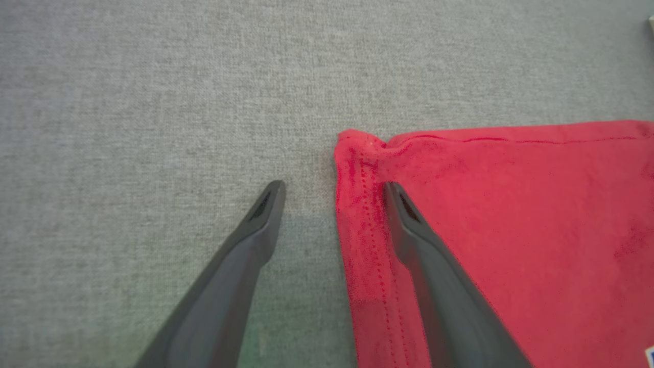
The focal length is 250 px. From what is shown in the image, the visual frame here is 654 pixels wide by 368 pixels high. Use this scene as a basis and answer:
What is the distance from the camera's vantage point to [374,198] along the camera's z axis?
0.100 meters

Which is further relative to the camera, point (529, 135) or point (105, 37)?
point (529, 135)

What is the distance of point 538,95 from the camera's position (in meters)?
0.131

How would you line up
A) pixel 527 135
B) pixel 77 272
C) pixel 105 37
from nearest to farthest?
pixel 77 272 < pixel 105 37 < pixel 527 135

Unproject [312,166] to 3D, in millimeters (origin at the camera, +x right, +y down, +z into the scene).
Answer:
(-6, -3, 100)

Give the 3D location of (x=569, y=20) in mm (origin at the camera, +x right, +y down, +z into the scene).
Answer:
(163, -104, 156)

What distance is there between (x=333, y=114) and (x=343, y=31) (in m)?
0.045

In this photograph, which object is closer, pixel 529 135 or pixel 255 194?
pixel 255 194

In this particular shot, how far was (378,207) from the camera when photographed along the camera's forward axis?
0.325ft

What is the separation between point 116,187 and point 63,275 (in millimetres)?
33

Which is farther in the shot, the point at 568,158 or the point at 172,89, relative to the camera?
the point at 568,158

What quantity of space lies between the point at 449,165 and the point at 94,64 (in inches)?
6.05

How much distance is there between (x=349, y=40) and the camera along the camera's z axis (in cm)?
11.8

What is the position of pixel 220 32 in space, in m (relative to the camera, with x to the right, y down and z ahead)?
(-0.047, -0.063, 0.108)

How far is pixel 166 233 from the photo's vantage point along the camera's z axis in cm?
8.6

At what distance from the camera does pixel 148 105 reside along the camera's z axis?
95 millimetres

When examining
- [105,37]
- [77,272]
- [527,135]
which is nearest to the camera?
[77,272]

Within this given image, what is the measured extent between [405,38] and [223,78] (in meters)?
0.091

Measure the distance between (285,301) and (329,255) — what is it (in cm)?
2.2

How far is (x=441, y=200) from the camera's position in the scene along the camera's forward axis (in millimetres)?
105

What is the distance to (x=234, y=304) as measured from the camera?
2.51 inches

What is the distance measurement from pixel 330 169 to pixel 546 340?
0.379 feet

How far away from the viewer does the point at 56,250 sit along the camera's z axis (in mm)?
79
